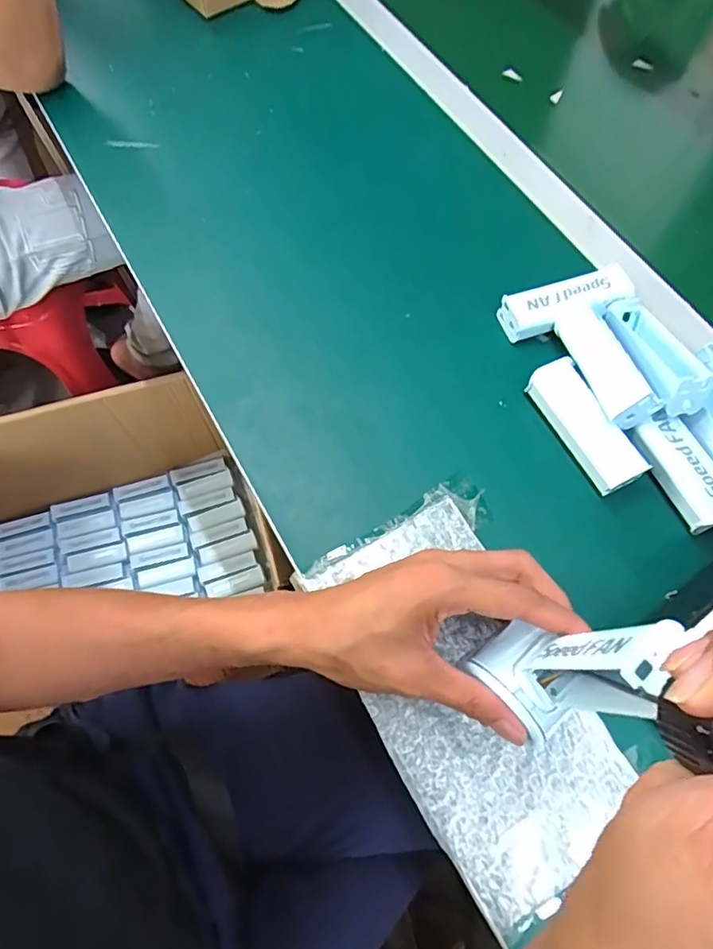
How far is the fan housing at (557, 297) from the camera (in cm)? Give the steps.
Edge pixels: (498, 322), (630, 279)
True span ≈ 11.2 cm
Span in the image = √((630 − 498)² + (322 − 279)²) = 139 px
Focal length ≈ 550 px
Distance from the camera = focal length × true span ÷ span in the image = 550 × 11.2 ÷ 139 = 44.3 cm
